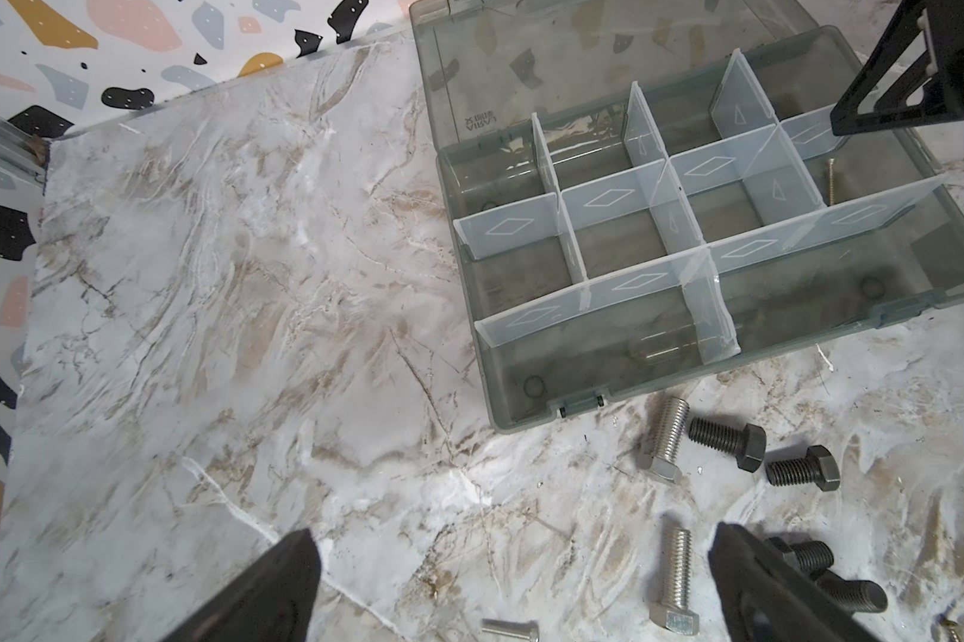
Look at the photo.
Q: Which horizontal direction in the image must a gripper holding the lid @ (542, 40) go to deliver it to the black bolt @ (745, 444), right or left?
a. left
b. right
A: b
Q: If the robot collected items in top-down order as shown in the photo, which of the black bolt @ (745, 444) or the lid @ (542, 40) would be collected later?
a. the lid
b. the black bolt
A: b
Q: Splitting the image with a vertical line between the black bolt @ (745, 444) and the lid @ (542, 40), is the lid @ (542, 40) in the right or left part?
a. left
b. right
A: a
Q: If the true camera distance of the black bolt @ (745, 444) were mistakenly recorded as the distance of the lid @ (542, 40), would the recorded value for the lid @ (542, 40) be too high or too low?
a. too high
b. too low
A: b
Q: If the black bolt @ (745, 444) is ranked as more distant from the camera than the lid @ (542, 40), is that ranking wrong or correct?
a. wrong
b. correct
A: a
